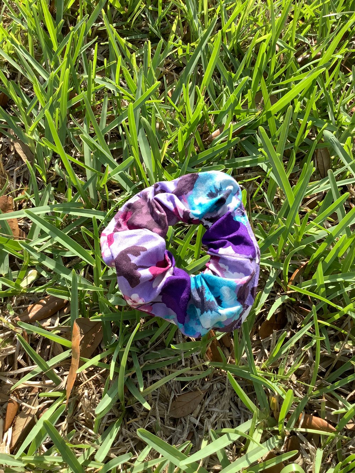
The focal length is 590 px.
I need to know: is point (353, 48) nearer the camera than the elastic hair tie located at (157, 263) is?
no
Depth estimate for the fallen leaf located at (82, 346), please. Use mm.
418 millimeters
Is distance camera to point (228, 26) smaller than 200 millimeters?
no
How far is the elastic hair tie located at (157, 263) located from the fallen leaf located at (82, 346), in mm?
89 millimeters
In this photo, does point (7, 374) lie less than 220 millimeters from the point the shot was taken from?
no
How far into the scene is point (218, 270), counting from the camera, in mm?
383 millimeters
